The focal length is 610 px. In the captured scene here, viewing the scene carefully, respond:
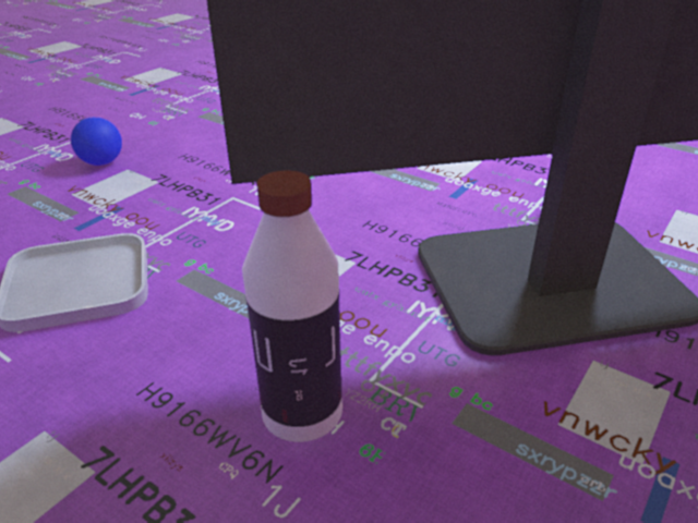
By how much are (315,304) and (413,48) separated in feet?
0.618

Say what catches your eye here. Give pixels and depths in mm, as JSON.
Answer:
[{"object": "tray", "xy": [72, 282], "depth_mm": 560}, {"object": "monitor", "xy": [519, 104], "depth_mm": 445}, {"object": "bottle", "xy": [293, 312], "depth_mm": 348}]

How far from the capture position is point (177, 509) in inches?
14.72

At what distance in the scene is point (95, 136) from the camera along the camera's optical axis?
72.6 centimetres

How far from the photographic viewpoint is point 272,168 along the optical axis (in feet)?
1.434

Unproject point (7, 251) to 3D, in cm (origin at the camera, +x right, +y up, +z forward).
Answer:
(-33.9, 1.0, 61.0)

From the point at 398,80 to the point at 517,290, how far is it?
22.1cm

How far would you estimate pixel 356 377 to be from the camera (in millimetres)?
462

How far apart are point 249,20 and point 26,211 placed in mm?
425

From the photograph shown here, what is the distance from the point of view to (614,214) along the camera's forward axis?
19.21 inches

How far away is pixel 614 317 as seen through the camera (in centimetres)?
50.0

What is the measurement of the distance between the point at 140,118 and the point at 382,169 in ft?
1.857

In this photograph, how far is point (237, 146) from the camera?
1.387 feet

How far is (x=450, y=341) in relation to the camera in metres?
0.494

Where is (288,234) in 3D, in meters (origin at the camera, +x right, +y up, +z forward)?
(-0.033, 0.015, 0.334)

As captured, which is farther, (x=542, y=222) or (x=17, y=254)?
(x=17, y=254)

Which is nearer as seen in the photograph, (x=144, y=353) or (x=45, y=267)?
(x=144, y=353)

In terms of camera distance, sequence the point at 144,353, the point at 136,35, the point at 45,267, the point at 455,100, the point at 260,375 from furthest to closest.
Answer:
1. the point at 136,35
2. the point at 45,267
3. the point at 144,353
4. the point at 455,100
5. the point at 260,375
